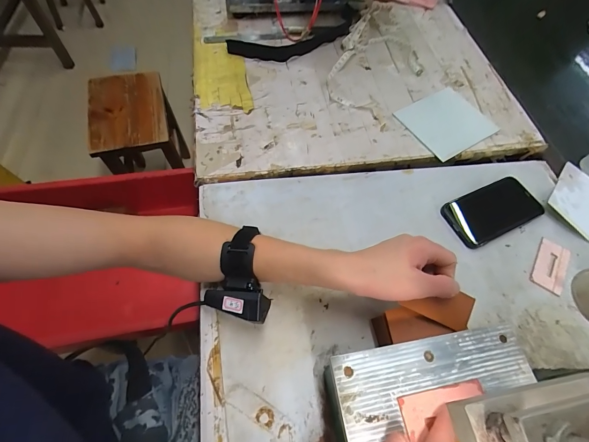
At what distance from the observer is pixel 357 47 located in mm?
586

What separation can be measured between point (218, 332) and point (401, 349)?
201mm

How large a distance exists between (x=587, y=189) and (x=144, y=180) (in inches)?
33.92

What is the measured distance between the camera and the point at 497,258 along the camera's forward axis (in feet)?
1.37

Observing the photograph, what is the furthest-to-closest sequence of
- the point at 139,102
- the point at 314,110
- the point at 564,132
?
the point at 139,102, the point at 564,132, the point at 314,110

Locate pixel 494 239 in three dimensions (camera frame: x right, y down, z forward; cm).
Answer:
(28.9, 2.6, 42.7)

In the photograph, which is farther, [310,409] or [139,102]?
[139,102]

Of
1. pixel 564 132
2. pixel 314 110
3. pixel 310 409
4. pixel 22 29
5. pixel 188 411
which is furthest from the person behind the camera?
pixel 22 29

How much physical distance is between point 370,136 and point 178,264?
1.200ft

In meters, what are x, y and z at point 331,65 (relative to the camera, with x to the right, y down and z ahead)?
(0.071, -0.298, 0.565)

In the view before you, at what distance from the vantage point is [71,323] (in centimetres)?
65.8

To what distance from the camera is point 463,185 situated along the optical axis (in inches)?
18.23

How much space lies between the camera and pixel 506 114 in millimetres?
540

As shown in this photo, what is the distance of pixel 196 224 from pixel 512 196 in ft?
1.54

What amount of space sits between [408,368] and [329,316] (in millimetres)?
112

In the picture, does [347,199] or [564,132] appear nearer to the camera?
[347,199]

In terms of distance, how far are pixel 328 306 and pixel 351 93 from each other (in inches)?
15.26

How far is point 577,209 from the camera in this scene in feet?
1.55

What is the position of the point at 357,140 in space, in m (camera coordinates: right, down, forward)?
(0.106, -0.134, 0.494)

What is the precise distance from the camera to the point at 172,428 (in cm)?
39.6

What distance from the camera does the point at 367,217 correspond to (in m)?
0.43

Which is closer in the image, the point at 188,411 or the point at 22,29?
the point at 188,411

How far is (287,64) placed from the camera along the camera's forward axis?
56.7 centimetres
